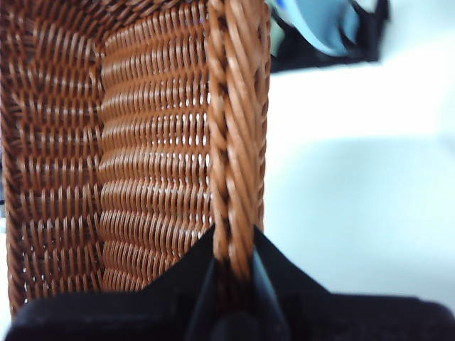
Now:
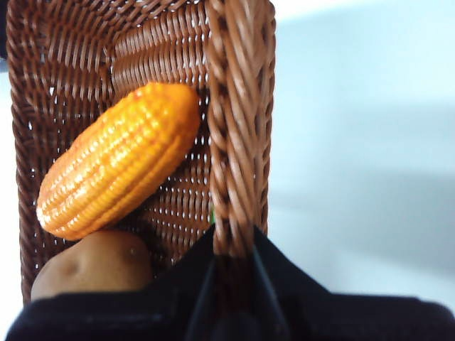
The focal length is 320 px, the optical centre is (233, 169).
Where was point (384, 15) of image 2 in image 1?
[310, 127]
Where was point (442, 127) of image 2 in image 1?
[333, 187]
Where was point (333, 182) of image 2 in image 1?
[272, 215]
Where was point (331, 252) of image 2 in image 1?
hidden
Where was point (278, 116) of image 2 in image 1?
hidden
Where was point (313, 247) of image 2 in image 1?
hidden
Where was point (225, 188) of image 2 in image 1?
moved
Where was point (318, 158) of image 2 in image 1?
[265, 201]
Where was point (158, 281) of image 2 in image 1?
on the gripper
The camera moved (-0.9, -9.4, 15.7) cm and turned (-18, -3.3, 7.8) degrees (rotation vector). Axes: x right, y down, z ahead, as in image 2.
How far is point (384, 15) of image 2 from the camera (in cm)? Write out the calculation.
Same point in image 1: (310, 127)
Lens distortion: small
With the camera's turn undone = (310, 127) rotated by (18, 3.3, -7.8) degrees = (324, 2)
Shift in x = 324 − 384 = -60 px
Pixels from centre = 324 − 233 = 91 px
Depth = (focal length × move right − pixels from centre × move ahead) ÷ shift = (320 × (-0.9) − 91 × 15.7) ÷ (-60) = (-288 − 1428.7) ÷ (-60) = -1716.7 ÷ (-60) = 28.6 cm
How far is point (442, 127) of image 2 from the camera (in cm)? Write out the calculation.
Same point in image 1: (333, 187)
Lens distortion: small
With the camera's turn undone = (333, 187) rotated by (18, 3.3, -7.8) degrees = (353, 68)
Shift in x = 353 − 442 = -89 px
Pixels from centre = 353 − 233 = 120 px
Depth = (focal length × move right − pixels from centre × move ahead) ÷ shift = (320 × (-0.9) − 120 × 15.7) ÷ (-89) = (-288 − 1884) ÷ (-89) = -2172 ÷ (-89) = 24.4 cm
